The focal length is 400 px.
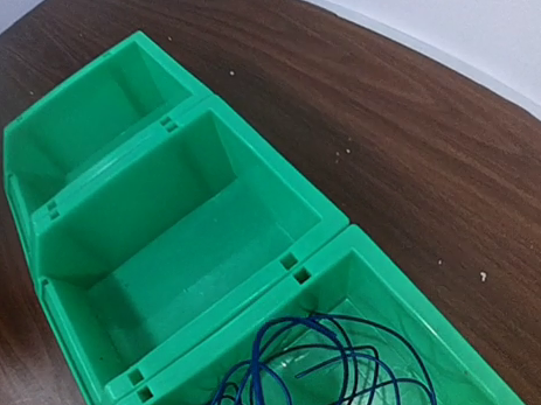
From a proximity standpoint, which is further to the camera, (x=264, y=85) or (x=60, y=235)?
(x=264, y=85)

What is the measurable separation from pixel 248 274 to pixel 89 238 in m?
0.11

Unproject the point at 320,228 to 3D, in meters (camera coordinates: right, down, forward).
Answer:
(0.023, 0.012, 0.184)

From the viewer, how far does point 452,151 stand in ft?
0.94

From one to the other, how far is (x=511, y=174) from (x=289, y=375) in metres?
0.22

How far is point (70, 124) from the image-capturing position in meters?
0.30

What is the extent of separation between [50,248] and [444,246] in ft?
0.84

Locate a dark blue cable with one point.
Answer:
[344, 342]

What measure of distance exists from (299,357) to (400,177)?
0.15 meters

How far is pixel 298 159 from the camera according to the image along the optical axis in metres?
0.30

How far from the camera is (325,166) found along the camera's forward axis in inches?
11.69

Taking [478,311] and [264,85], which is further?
[264,85]

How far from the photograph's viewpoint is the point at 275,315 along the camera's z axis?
0.555 ft

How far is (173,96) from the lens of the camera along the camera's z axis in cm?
29.5

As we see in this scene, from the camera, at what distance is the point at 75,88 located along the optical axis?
285mm

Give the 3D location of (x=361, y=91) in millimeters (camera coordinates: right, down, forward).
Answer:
(79, -96, 330)

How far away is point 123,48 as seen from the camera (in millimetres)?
291

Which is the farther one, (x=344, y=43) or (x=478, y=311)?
(x=344, y=43)
